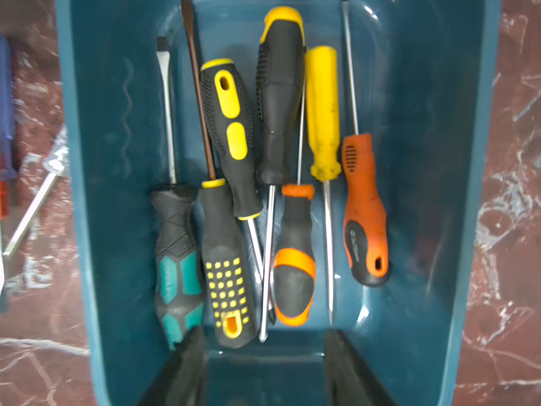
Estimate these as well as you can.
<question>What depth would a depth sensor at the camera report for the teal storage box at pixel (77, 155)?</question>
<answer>11.0 centimetres</answer>
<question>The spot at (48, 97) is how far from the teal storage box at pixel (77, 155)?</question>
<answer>9.5 centimetres</answer>
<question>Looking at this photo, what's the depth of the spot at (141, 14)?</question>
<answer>13.4 centimetres</answer>
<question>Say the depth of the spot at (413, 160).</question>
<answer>14.9 centimetres</answer>
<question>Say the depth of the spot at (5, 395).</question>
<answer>21.3 centimetres</answer>
